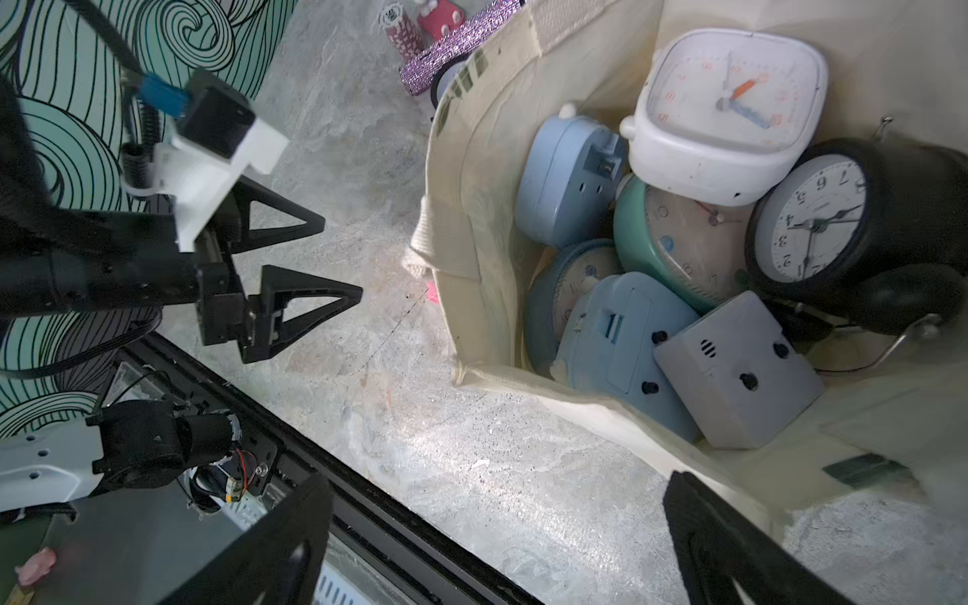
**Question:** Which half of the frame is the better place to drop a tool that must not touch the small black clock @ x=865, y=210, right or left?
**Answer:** Left.

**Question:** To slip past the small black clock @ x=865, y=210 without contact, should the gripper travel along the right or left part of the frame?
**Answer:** Left.

